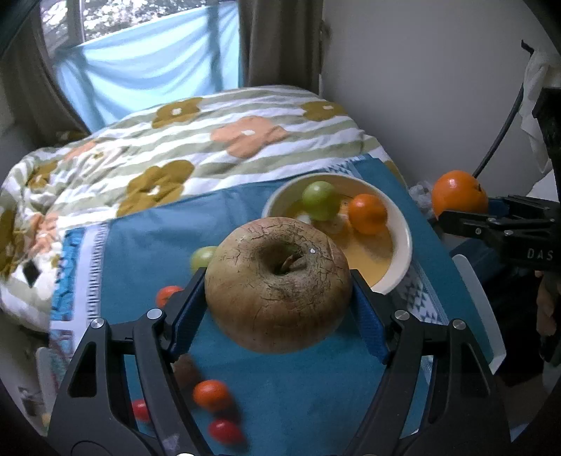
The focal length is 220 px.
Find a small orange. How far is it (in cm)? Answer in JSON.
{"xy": [367, 214], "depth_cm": 25.6}
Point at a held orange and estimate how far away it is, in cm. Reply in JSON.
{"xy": [457, 193], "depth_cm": 12.4}
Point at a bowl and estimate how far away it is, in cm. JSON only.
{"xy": [403, 242], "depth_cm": 25.5}
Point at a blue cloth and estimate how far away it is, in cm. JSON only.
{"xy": [297, 392], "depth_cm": 16.5}
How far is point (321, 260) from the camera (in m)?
0.089
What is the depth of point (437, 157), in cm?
65.5
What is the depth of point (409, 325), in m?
0.062
